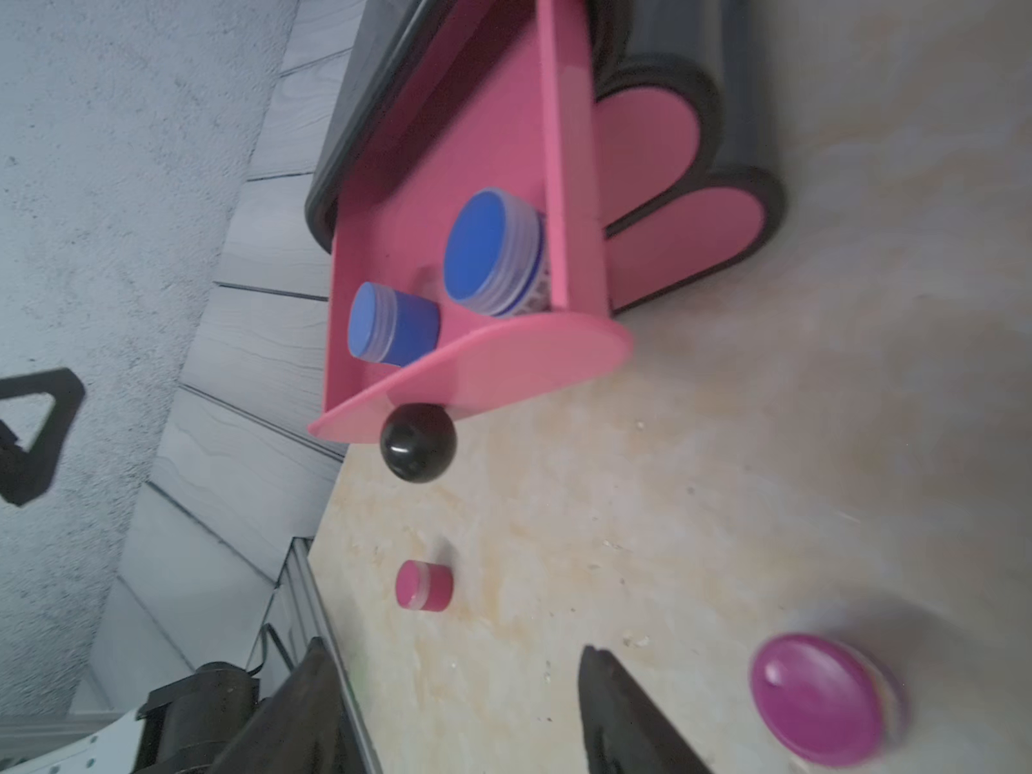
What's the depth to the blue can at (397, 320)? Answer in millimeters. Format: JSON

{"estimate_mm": 176}

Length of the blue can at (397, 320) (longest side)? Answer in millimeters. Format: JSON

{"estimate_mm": 39}

